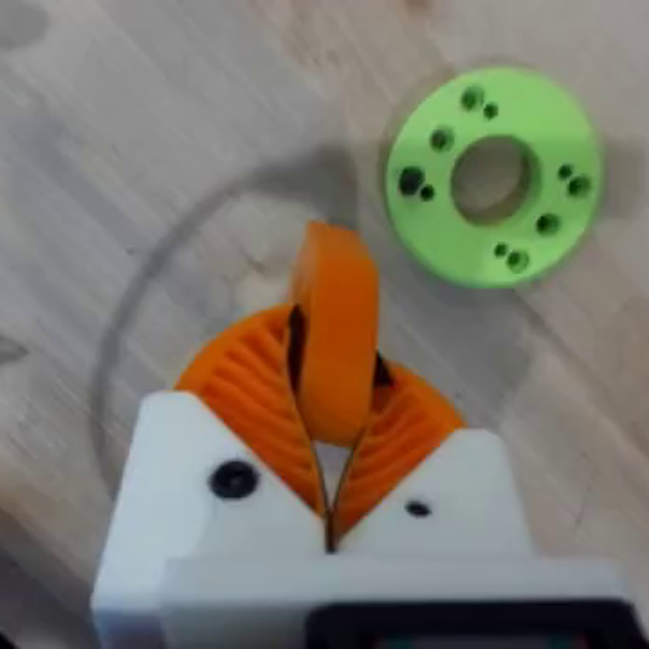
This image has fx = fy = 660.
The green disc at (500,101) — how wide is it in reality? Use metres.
0.087 m

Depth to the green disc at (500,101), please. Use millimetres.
262 mm

